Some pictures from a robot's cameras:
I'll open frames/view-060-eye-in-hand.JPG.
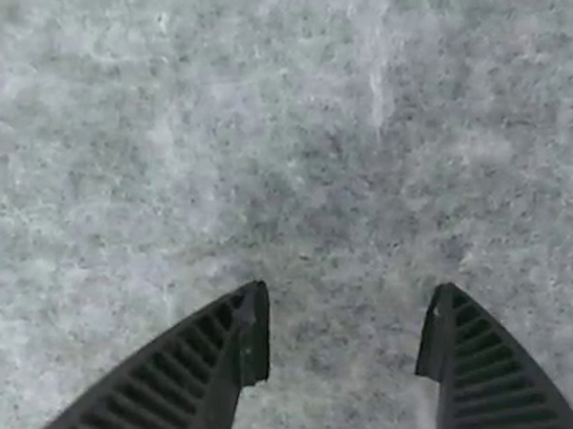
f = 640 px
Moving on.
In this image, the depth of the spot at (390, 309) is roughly 137 mm.
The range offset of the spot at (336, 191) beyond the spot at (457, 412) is 41 mm.
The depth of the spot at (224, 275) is 137 mm.
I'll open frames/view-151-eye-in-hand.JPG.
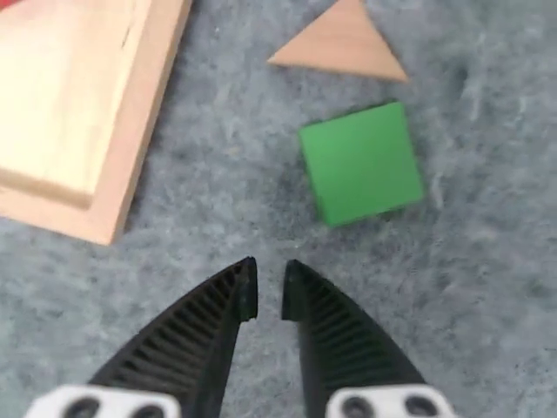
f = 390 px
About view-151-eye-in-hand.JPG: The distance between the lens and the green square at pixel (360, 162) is 133 mm.
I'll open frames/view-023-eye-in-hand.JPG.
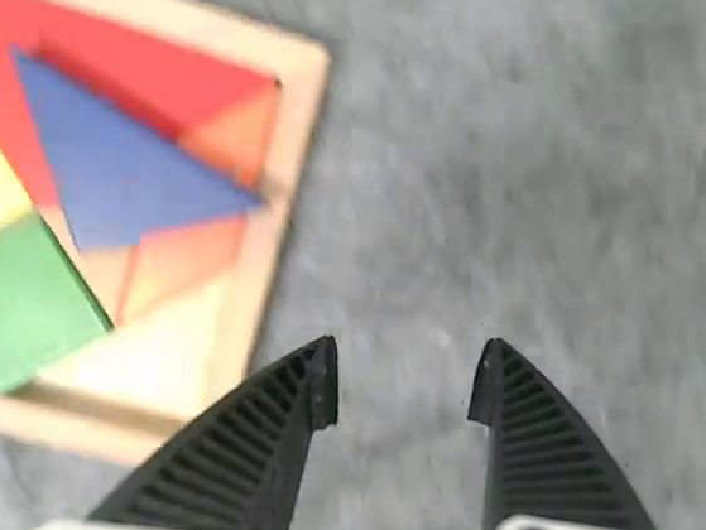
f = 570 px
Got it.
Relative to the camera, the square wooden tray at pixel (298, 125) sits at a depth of 151 mm.
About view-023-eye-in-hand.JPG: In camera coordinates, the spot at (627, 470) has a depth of 178 mm.
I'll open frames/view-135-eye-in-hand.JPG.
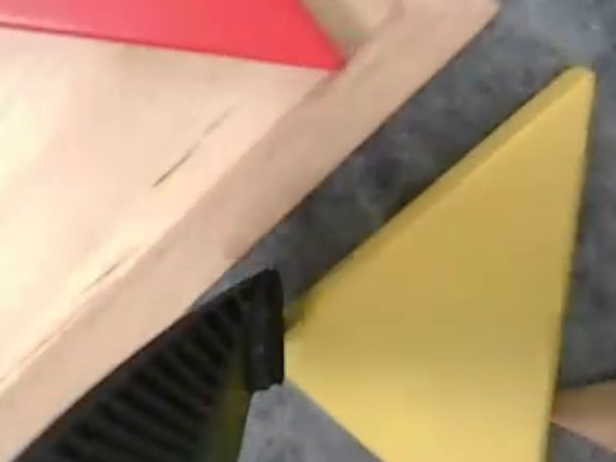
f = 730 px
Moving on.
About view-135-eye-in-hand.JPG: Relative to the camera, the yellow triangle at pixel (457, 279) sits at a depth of 117 mm.
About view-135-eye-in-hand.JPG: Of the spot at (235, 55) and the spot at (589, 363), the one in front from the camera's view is the spot at (235, 55).
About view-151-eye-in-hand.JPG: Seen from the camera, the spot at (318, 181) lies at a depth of 133 mm.
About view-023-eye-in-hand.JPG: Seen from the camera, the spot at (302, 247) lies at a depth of 165 mm.
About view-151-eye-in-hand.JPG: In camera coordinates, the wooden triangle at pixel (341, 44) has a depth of 131 mm.
